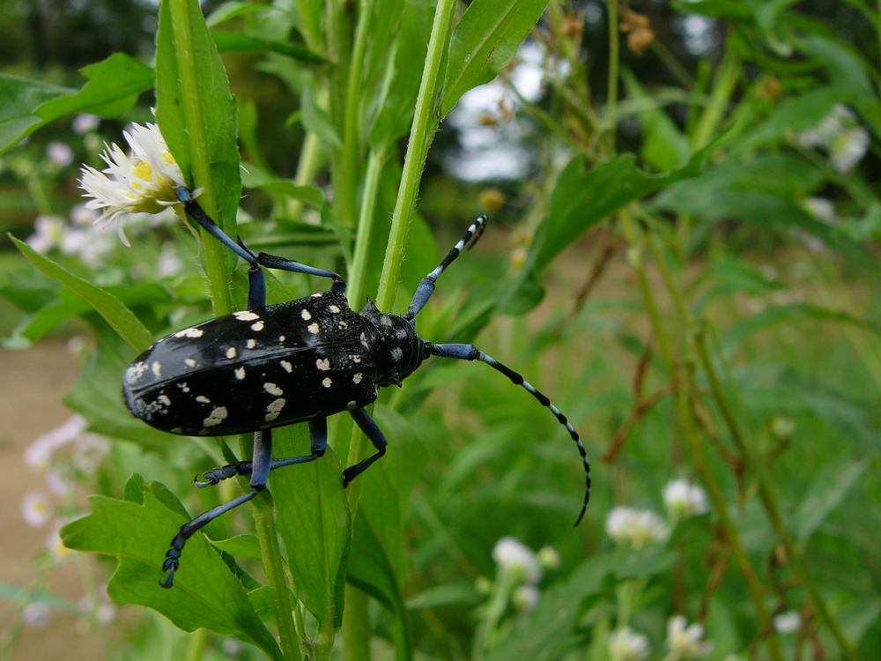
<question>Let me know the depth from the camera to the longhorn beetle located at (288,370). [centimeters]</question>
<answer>Roughly 12.5 cm</answer>
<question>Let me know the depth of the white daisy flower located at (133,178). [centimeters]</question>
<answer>Roughly 11.7 cm</answer>
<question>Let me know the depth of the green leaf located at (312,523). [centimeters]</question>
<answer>Roughly 11.2 cm</answer>
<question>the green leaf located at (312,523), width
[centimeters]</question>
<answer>Roughly 0.7 cm</answer>
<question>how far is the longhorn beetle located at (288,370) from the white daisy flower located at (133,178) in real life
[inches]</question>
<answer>Roughly 1.0 in</answer>
